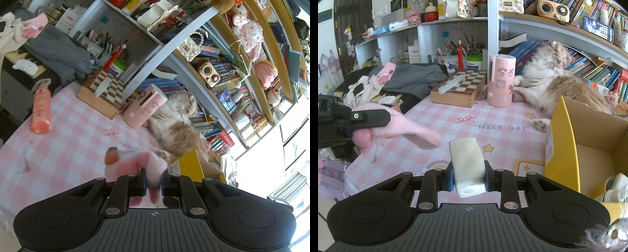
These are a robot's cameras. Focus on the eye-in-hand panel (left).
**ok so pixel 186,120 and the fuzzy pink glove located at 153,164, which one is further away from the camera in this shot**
Pixel 186,120 is deeper.

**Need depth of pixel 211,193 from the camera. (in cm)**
I'd say 7.4 cm.

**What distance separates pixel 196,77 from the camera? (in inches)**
24.6 in, roughly.

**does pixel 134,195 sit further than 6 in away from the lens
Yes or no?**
no

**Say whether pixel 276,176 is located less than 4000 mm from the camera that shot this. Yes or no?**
yes

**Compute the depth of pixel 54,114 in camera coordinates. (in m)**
The depth is 0.280 m.

